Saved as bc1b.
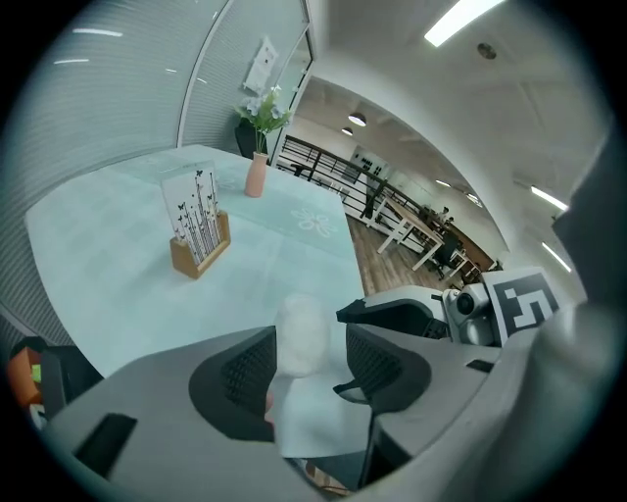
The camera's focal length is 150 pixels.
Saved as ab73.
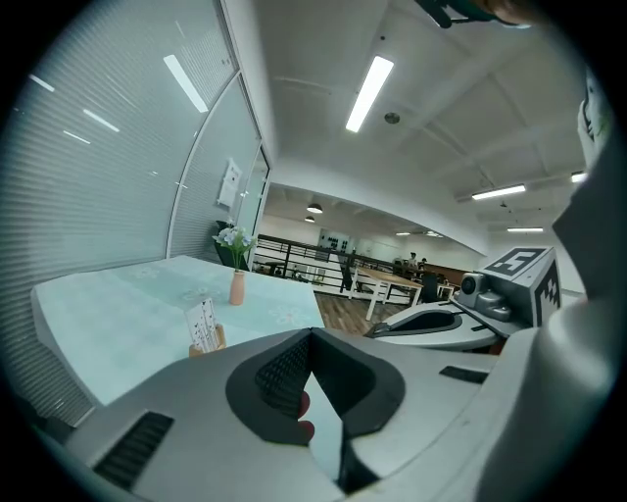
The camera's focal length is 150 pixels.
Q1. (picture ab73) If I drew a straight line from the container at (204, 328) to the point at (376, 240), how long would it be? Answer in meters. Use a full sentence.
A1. The distance of the container at (204, 328) from the point at (376, 240) is about 4.72 m.

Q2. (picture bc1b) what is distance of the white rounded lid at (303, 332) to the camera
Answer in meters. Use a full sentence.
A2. The depth of the white rounded lid at (303, 332) is 0.10 m.

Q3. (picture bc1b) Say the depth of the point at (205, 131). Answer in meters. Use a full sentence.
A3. Along the camera's viewing axis, the point at (205, 131) is 0.72 m out.

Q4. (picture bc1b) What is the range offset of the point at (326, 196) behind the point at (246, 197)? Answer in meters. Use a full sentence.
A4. The distance from the camera to the point at (326, 196) minus the distance to the point at (246, 197) comes out to 0.35 m.

